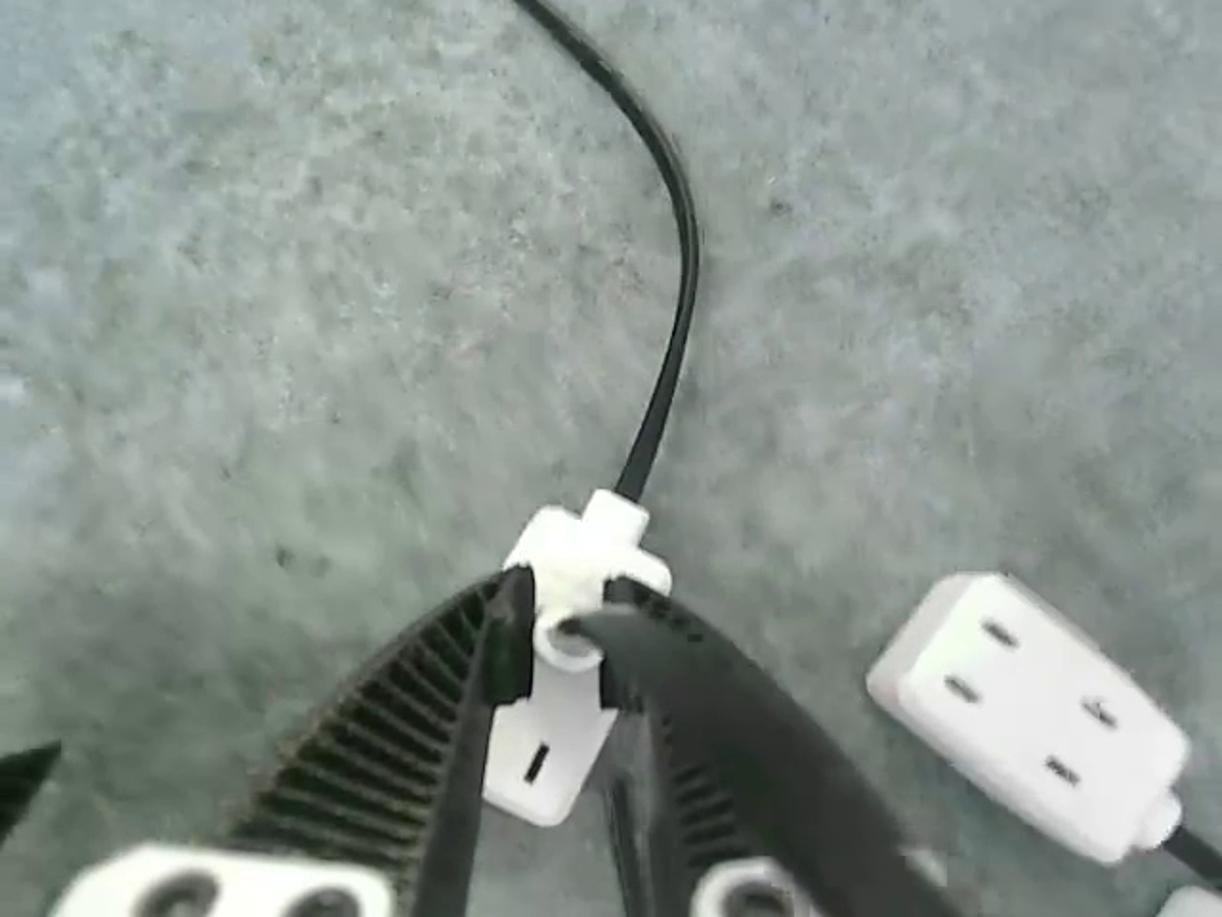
width of the white outlet socket located at (x=1041, y=717) in scene - 0.032 meters
max dimension of the white outlet socket located at (x=1041, y=717) - 0.058 meters
